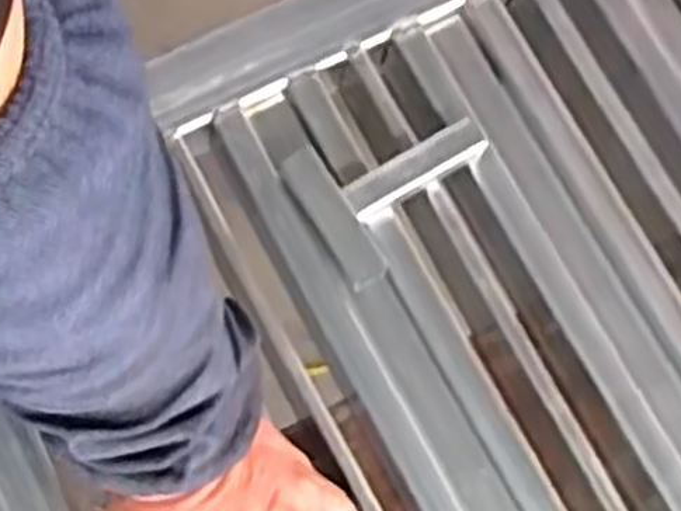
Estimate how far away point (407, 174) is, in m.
0.587
